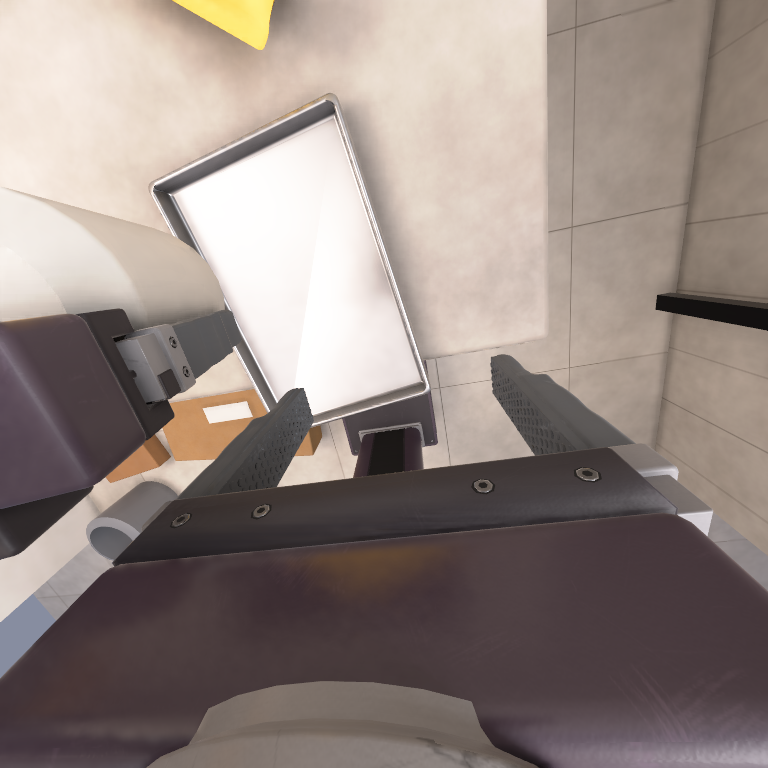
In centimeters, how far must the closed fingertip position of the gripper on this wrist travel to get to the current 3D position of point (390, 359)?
29.2

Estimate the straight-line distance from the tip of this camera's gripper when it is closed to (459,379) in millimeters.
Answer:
1351

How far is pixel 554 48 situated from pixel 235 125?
1288mm

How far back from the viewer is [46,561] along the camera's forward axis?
5.455 feet

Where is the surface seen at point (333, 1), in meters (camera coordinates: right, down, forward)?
(-0.055, -0.418, 0.337)

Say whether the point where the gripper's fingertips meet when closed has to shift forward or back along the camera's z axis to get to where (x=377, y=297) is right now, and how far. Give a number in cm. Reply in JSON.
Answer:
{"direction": "forward", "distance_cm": 25.6}

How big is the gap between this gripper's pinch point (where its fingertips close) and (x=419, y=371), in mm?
296

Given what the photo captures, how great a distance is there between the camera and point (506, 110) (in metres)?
0.362

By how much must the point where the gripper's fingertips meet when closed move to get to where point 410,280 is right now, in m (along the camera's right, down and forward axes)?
(0.030, -0.151, 0.252)

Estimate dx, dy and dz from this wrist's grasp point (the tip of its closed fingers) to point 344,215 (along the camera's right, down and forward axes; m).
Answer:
(-0.060, -0.226, 0.220)

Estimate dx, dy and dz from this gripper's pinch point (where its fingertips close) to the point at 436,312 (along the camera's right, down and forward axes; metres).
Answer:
(0.069, -0.109, 0.266)

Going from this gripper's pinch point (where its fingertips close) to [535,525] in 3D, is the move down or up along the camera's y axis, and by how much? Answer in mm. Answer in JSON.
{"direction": "down", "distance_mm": 21}

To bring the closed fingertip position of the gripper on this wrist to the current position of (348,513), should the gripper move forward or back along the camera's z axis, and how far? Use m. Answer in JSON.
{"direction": "back", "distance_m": 0.120}

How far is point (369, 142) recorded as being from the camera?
15.02 inches

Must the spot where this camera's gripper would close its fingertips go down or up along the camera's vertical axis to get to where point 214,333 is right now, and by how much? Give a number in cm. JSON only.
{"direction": "up", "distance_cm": 3.2}

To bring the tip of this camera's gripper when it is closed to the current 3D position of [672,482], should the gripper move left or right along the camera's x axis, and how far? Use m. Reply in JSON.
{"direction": "right", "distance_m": 0.058}

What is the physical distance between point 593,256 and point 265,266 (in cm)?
136.2

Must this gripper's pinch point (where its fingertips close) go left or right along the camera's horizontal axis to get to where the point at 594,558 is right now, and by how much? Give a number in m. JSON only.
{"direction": "right", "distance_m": 0.023}

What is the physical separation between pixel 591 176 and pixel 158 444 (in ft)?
7.822

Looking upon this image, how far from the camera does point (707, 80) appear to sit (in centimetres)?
103.7
